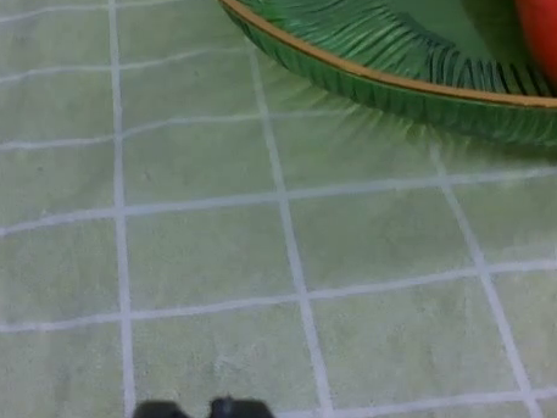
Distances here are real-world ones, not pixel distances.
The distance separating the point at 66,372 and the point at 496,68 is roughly 17.7 centimeters.
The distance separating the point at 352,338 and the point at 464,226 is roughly 5.3 centimeters.
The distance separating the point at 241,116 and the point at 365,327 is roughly 9.6 centimeters.
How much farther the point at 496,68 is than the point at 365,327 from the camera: 8.1 centimeters.
